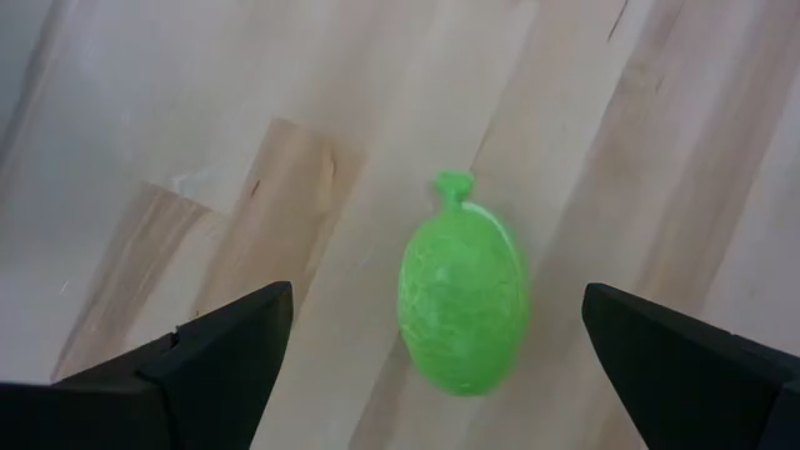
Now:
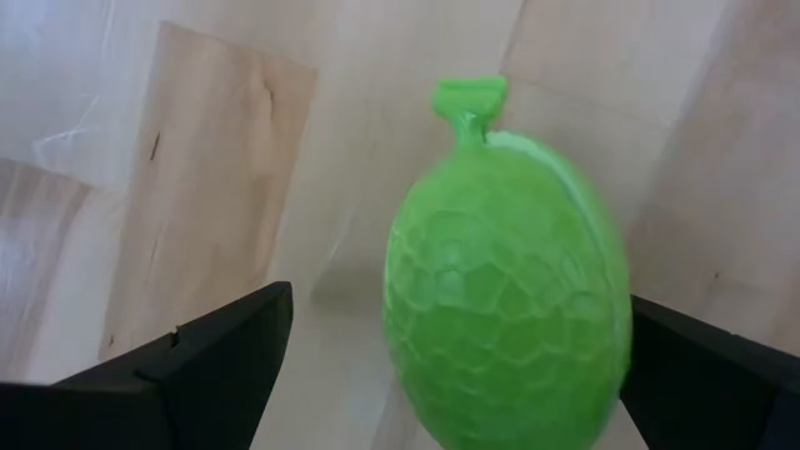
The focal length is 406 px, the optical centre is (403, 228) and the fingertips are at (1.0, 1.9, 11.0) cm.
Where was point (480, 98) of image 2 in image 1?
[460, 183]
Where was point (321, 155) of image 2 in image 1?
[361, 204]
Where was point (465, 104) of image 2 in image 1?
[452, 185]
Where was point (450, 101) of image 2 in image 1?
[441, 182]
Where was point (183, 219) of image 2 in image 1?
[264, 235]
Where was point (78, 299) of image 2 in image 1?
[178, 283]
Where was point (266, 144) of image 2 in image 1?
[327, 194]
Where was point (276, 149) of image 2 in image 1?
[333, 197]
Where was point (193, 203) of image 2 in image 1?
[273, 225]
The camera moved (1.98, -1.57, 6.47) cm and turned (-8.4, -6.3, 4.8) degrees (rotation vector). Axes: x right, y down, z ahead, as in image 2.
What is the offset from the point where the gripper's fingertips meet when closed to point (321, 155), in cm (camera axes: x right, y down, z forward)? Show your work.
In image 1: (361, 204)
Lens distortion: small
Without the rotation = (361, 204) rotated by (8.4, 6.3, -4.8) degrees = (401, 145)
Shift in x = 401 − 321 = 80 px
Pixels from centre = 401 − 403 = -2 px
Depth = (focal length × move right − pixels from centre × move ahead) ÷ shift = (406 × 1.98 − (-2) × 6.47) ÷ 80 = (803.88 − (-12.94)) ÷ 80 = 816.82 ÷ 80 = 10.2 cm
Right of the camera = (x − centre x) × depth ÷ focal length = (321 − 403) × 10.2 ÷ 406 = -2.1 cm
Down from the camera = (y − centre y) × depth ÷ focal length = (155 − 228) × 10.2 ÷ 406 = -1.8 cm
Offset = (right, down, depth) − fingertips = (-2.1, -1.8, 10.2) − (1.0, 1.9, 11.0) = (-3.1, -3.7, -0.8) cm
Would closing now pinch that exact spot? no
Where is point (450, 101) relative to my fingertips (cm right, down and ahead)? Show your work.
In image 1: (441, 182)
Lens distortion: small
Without the rotation = (441, 182) rotated by (8.4, 6.3, -4.8) degrees = (482, 114)
Shift in x = 482 − 450 = 32 px
Pixels from centre = 482 − 403 = 79 px
Depth = (focal length × move right − pixels from centre × move ahead) ÷ shift = (406 × 1.98 − 79 × 6.47) ÷ 32 = (803.88 − 511.13) ÷ 32 = 292.75 ÷ 32 = 9.1 cm
Right of the camera = (x − centre x) × depth ÷ focal length = (450 − 403) × 9.1 ÷ 406 = 1.1 cm
Down from the camera = (y − centre y) × depth ÷ focal length = (101 − 228) × 9.1 ÷ 406 = -2.8 cm
Offset = (right, down, depth) − fingertips = (1.1, -2.8, 9.1) − (1.0, 1.9, 11.0) = (0.1, -4.7, -1.9) cm
Would closing now pinch that exact spot? no
